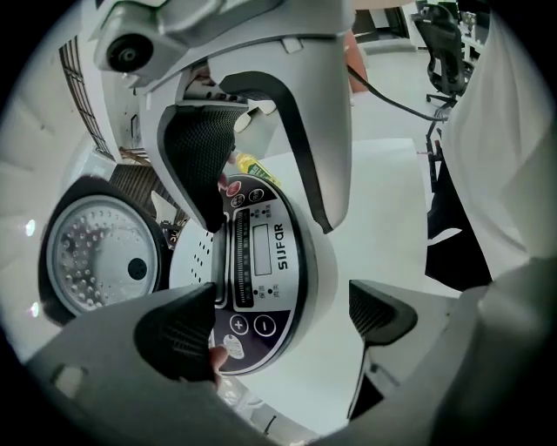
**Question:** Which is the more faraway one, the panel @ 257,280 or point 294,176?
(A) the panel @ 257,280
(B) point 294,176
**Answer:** B

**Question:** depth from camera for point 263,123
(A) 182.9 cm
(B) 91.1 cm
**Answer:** A

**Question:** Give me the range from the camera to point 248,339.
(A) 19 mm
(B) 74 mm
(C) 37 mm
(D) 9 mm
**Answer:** B

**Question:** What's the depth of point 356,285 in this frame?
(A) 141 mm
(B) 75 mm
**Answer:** B

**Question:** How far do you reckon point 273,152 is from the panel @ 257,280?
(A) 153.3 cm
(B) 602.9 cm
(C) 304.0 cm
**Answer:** A

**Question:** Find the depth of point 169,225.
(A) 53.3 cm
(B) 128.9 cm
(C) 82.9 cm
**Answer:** C

